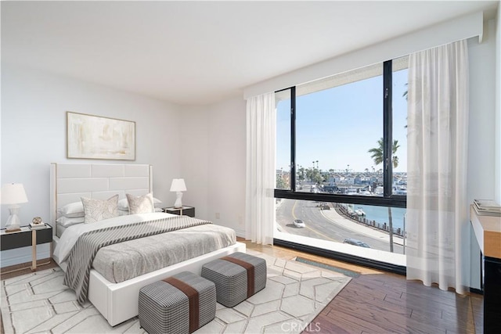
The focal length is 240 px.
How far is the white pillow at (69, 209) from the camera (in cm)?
339.0
